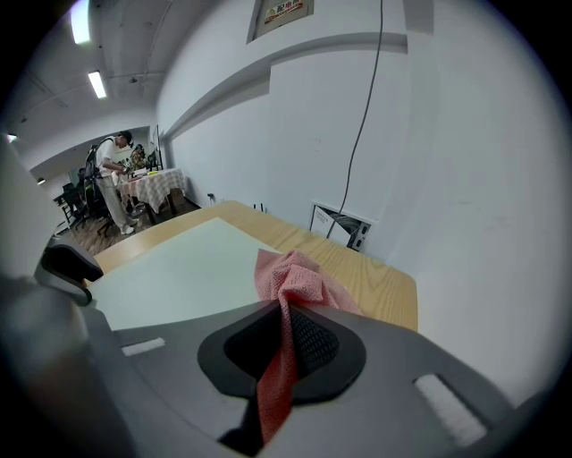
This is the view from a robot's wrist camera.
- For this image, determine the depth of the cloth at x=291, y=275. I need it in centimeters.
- 11.9 centimeters
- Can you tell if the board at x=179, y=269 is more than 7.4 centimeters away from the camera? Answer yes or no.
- yes
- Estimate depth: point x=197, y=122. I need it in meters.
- 1.175 meters
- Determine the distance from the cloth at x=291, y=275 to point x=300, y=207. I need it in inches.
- 25.6 inches
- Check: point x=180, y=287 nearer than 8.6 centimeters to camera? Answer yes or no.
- no
